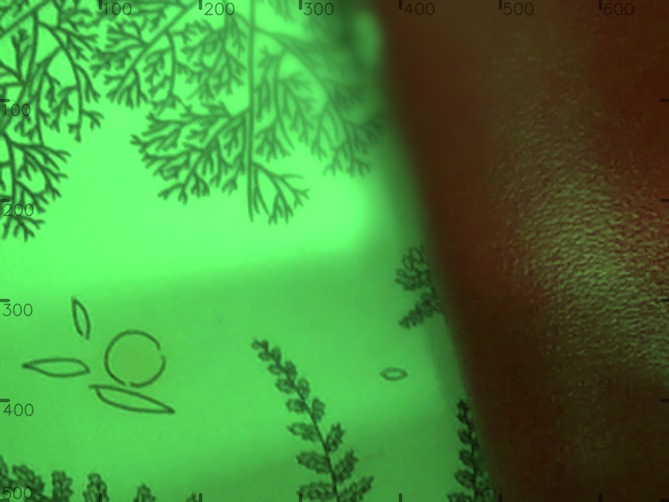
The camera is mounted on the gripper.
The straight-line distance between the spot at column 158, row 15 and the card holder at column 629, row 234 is 66 millimetres.
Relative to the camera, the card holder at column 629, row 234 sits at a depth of 91 millimetres.
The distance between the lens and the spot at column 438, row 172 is 92 millimetres.
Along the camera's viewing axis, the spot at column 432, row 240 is 96 millimetres out.
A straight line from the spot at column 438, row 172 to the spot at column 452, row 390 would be 31 millimetres long.
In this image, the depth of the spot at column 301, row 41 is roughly 106 millimetres.
